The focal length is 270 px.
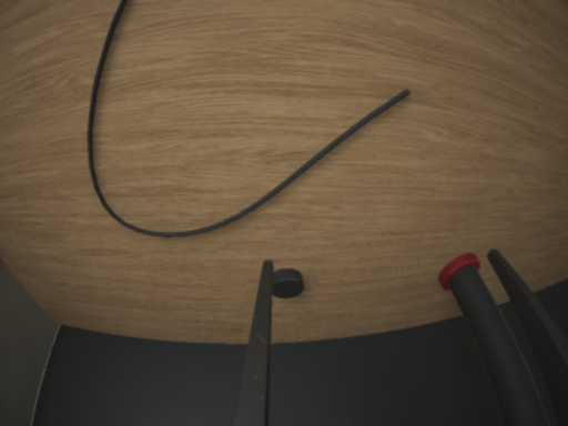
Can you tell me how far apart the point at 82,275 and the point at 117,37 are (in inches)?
15.48

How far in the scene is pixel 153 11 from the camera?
16.9 cm

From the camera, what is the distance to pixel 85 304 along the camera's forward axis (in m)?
0.437

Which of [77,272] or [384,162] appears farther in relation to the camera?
[77,272]

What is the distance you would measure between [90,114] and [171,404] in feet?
1.846

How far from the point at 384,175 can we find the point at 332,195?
0.066 meters

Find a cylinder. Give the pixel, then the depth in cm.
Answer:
(287, 283), 37.7 cm

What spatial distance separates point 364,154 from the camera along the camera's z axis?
279 millimetres

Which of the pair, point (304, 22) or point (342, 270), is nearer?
point (304, 22)

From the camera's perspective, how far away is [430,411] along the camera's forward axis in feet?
1.435

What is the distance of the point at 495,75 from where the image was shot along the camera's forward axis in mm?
217

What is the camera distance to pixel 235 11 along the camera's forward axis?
18.1cm

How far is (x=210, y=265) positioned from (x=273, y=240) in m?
0.103

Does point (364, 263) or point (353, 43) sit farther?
point (364, 263)

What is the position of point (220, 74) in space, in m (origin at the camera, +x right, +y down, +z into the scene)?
(-0.057, -0.123, 0.216)

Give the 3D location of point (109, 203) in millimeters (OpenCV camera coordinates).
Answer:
(-219, -12, 291)

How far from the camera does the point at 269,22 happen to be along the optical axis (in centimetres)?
19.0

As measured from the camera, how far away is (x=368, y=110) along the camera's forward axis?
0.247 meters
